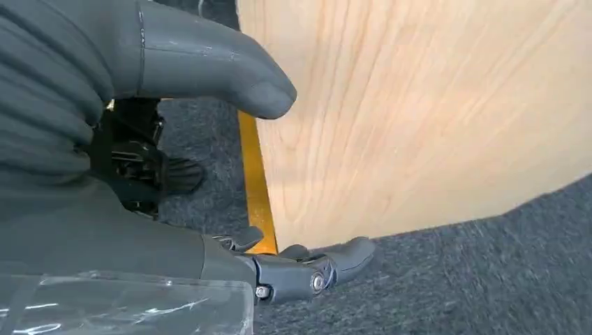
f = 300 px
Depth-wise, how much farther is point [352, 142] than point [285, 125]?
Answer:
That's about 4.2 centimetres.
Let me know the depth of point [488, 30].
Answer:
Estimated at 18.8 centimetres.
Could you estimate how far point [523, 107] is from the camera?
Answer:
About 28.3 centimetres from the camera.
